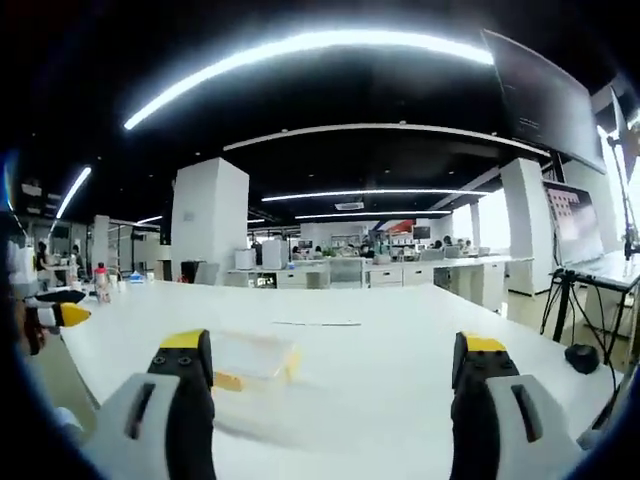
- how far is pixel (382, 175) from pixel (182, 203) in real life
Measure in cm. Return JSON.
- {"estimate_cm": 414.7}
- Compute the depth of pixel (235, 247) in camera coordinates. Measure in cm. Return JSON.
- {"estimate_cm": 336.0}
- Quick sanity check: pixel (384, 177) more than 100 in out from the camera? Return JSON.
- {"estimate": true}
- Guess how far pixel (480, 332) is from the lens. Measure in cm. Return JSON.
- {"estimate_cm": 40.2}
